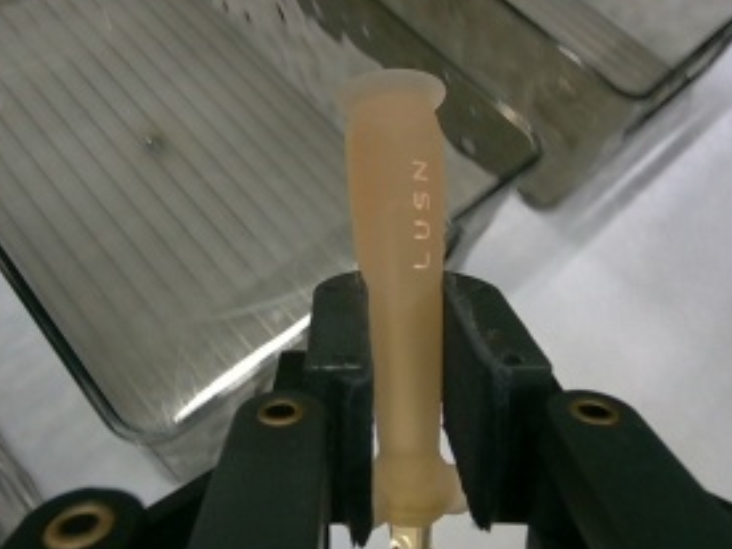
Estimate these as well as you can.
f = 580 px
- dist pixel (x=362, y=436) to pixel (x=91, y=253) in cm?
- Estimated: 18.9 centimeters.
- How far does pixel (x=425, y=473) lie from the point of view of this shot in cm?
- Close to 8.6 centimeters.
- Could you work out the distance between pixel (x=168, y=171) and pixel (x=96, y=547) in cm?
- It's about 21.7 centimeters.
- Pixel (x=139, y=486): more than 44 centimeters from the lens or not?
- No.
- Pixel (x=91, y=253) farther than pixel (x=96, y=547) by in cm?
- 17.3 centimeters behind.
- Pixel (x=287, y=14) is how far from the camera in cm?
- Depth: 25.5 centimeters.
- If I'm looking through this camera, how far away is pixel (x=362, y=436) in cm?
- It's 7.4 centimeters away.
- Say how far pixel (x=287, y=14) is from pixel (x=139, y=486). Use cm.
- I get 20.2 centimeters.
